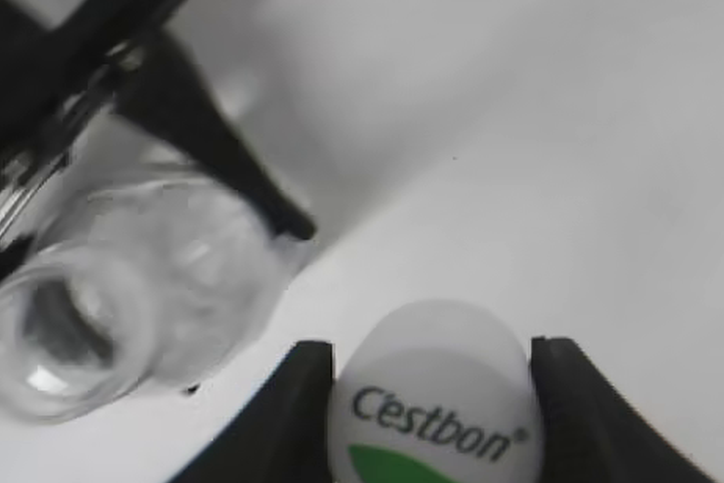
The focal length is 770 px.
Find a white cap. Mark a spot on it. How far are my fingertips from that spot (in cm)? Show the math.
Where the fingertips would meet: at (434, 397), depth: about 12.1 cm
White cap: at (436, 424), depth: about 10.5 cm
Forward = object depth - fingertip depth = 10.5 - 12.1 = -1.6 cm
Right of the fingertips: about 0.0 cm
Down from the fingertips: about 0.0 cm
Straight-line distance = sqrt(forward^2 + right^2 + down^2) = sqrt((-1.6)^2 + 0.0^2 + 0.0^2) = 1.6 cm
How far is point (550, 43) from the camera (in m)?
0.312
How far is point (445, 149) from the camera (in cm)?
31.4
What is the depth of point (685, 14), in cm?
31.4
